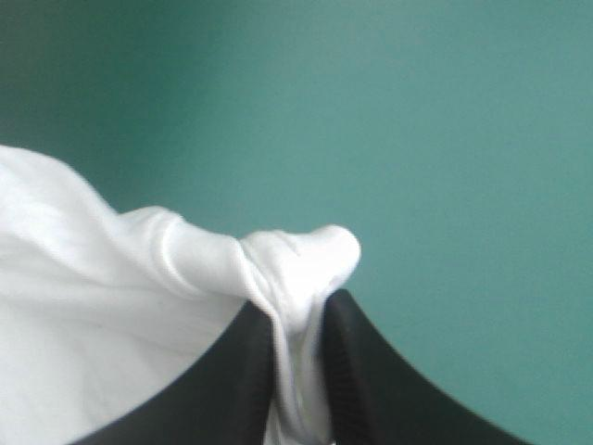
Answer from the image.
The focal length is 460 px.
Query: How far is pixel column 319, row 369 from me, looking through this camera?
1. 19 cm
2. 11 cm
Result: 2.
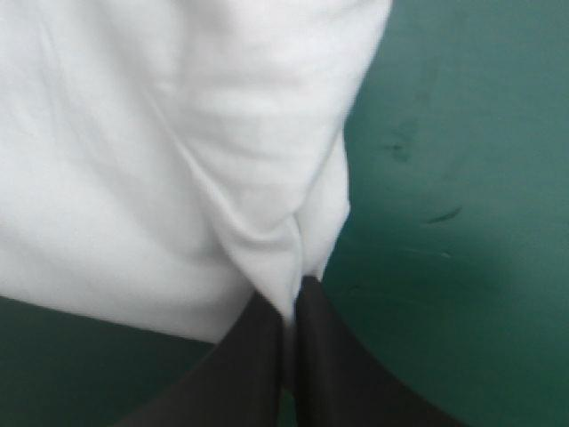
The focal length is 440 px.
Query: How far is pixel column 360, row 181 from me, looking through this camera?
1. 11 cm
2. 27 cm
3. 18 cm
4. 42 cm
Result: 1.
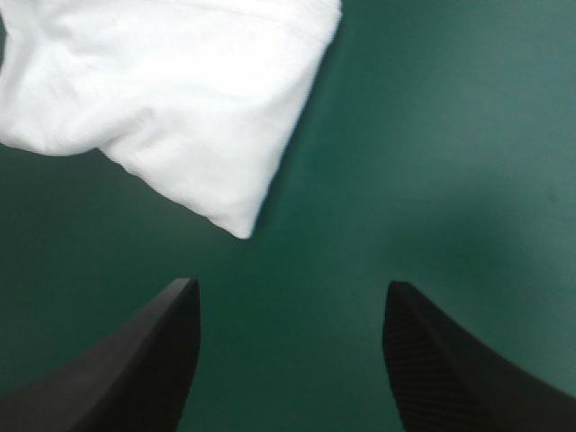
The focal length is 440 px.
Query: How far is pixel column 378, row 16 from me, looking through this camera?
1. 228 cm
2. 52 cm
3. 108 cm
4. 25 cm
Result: 4.
